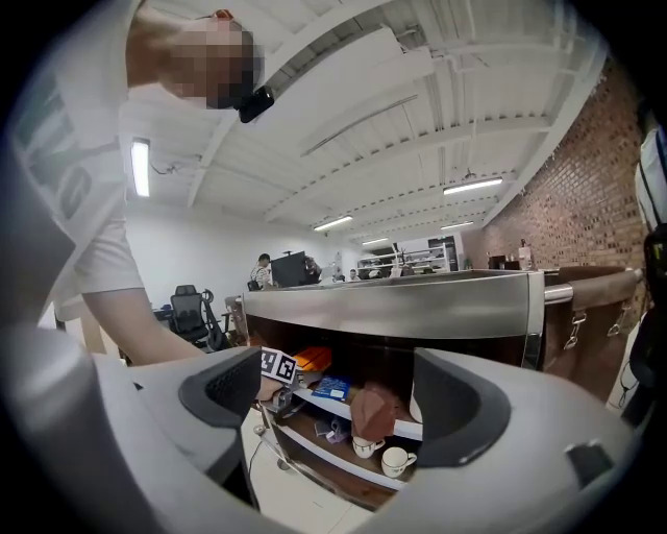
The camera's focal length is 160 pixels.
> Depth estimate for the orange packet near <312, 359>, please.
roughly 46 cm
> hey which is further back, the point at <351, 407> or the point at <380, 204>
the point at <380, 204>
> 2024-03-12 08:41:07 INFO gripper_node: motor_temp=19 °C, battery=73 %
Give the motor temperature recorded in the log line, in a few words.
19 °C
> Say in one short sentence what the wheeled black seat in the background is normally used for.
It is normally used for sitting on, such as while working at a desk.
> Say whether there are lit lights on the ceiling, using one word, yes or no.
Yes
> What's the depth of the blue packet near <331, 388> in this frame?
roughly 39 cm
> Please report the distance between the lens and the point at <414, 228>.
roughly 464 cm
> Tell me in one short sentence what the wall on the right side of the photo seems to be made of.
The wall on the right seems to be made of brick.
